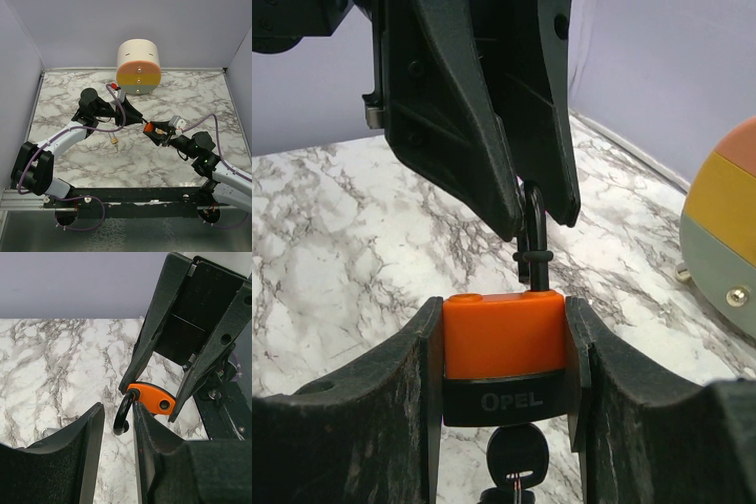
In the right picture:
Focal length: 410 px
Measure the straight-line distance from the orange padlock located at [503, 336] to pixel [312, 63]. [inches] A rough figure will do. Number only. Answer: 25
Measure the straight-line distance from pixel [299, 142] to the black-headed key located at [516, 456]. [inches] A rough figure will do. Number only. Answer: 27
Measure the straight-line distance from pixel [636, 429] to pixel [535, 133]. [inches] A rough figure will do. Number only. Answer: 5
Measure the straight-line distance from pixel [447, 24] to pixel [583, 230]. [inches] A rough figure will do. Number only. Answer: 18
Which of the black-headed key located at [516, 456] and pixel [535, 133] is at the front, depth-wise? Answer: black-headed key located at [516, 456]
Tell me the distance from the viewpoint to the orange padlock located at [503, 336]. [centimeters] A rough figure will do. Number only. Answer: 13
